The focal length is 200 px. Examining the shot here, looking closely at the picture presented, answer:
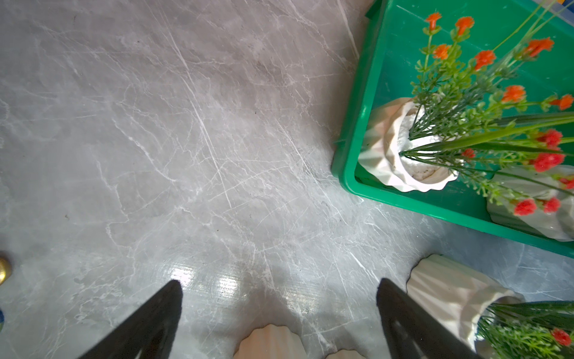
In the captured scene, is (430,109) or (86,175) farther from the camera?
(86,175)

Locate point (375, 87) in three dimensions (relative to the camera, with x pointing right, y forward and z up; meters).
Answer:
(0.090, 0.192, 0.079)

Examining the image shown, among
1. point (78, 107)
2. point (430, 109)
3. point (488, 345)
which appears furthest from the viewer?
point (488, 345)

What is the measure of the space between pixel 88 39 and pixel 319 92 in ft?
0.804

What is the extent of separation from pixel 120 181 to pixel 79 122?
0.215ft

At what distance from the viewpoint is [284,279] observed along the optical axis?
0.817 ft

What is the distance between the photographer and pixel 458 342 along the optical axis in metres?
0.062

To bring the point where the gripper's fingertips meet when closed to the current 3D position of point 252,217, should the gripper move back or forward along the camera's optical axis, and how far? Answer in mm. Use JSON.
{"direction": "forward", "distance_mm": 143}

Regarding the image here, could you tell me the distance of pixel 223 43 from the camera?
22.4 centimetres

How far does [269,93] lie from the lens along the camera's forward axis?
236 millimetres

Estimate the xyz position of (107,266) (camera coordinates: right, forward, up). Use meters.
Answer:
(-0.183, 0.212, -0.089)

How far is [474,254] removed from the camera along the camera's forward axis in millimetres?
306

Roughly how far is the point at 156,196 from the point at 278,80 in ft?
0.601

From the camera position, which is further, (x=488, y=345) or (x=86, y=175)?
(x=488, y=345)

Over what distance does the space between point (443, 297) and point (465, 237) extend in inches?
4.58

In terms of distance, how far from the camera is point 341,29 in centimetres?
24.8

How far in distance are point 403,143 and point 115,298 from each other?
33.4 centimetres

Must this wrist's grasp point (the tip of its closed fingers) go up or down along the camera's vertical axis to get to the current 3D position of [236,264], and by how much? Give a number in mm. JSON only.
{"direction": "down", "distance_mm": 46}

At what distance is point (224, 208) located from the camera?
231 mm

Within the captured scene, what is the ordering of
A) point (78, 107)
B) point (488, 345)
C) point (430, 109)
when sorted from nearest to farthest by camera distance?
point (430, 109) → point (78, 107) → point (488, 345)

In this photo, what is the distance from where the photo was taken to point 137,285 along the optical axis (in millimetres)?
218

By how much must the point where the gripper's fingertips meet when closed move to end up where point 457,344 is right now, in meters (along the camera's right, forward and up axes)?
(0.054, -0.033, 0.002)

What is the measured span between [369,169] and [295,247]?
0.123 m

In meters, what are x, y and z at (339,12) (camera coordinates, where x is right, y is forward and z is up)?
(0.072, 0.247, 0.188)

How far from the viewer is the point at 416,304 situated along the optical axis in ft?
0.259

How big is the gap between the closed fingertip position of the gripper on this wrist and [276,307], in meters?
0.184

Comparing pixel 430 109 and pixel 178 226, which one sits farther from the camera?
pixel 178 226
